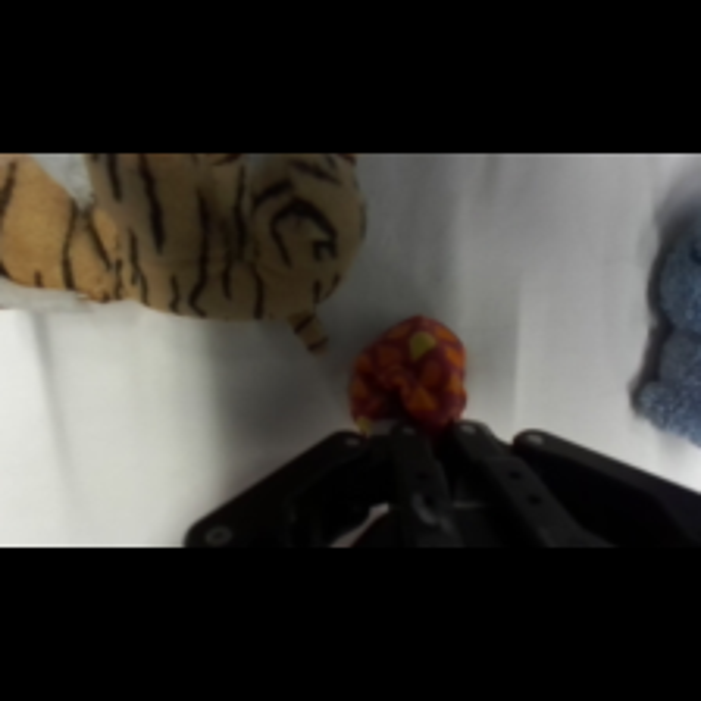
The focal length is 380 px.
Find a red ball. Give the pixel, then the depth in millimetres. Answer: x=411, y=373, 141mm
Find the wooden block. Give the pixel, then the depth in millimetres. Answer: not in frame
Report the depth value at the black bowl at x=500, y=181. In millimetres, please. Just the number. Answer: not in frame
